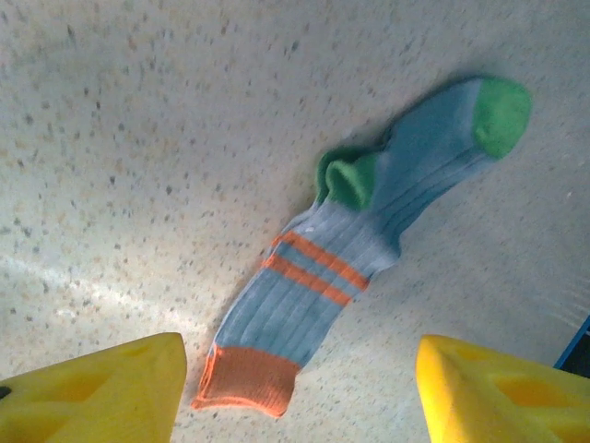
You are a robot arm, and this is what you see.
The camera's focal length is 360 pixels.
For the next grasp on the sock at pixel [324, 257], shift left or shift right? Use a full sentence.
The sock at pixel [324, 257] is positioned to the gripper's right.
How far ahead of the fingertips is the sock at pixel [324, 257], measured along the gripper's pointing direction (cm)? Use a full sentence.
The approach-axis offset between the TCP and the sock at pixel [324, 257] is 14.3 cm.
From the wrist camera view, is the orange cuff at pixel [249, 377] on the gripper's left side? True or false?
True
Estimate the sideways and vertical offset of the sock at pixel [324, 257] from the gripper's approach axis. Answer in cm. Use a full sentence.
Aligning the claw with the sock at pixel [324, 257] in the gripper's frame takes 1.7 cm to the right and 6.3 cm down.
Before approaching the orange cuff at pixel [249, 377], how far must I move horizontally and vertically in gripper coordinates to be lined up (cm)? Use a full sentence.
In the end effector's frame, pointing the fingers straight at the orange cuff at pixel [249, 377] calls for a shift of 3.5 cm to the left and 13.8 cm down.
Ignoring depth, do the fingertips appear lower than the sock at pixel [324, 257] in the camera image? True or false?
True.
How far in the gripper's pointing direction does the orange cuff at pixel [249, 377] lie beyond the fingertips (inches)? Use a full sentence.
For the fingertips to be even with the orange cuff at pixel [249, 377], the arm must advance 4.1 in.
